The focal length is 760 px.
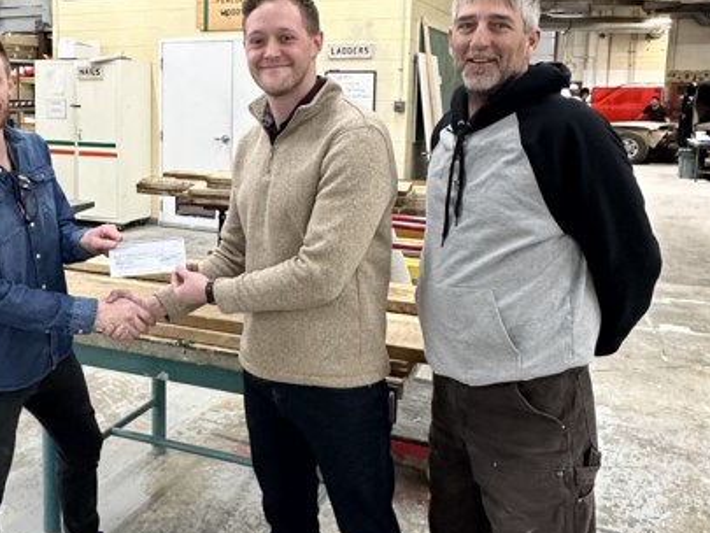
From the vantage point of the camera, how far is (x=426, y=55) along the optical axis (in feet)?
26.7

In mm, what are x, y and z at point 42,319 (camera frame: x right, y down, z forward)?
(-828, 142, 1946)

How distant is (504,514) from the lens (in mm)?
1780

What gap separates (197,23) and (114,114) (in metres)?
1.45

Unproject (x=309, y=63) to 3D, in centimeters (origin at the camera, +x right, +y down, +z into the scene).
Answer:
(-11, -50, 185)

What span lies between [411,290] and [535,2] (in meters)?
1.63

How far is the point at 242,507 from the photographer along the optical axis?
318 cm

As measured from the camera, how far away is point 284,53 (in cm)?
176

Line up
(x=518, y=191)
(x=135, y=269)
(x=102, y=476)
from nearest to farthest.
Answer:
(x=518, y=191)
(x=135, y=269)
(x=102, y=476)

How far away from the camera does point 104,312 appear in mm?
2085

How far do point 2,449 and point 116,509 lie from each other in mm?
1106

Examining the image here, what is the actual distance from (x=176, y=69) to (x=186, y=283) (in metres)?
7.29

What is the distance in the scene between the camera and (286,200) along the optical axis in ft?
5.94

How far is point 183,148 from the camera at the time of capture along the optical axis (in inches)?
350

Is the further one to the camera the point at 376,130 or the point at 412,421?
the point at 412,421

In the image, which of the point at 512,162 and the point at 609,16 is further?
the point at 609,16

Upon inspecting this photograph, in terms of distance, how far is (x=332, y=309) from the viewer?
1791mm

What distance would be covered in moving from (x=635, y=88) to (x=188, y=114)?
1460 cm

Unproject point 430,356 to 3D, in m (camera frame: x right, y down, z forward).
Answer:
(0.18, 0.21, 1.87)

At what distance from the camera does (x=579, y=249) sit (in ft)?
5.70

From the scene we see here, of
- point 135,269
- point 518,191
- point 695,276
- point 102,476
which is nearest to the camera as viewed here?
point 518,191

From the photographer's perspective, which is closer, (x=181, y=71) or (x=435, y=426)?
(x=435, y=426)

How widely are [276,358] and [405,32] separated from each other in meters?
6.65
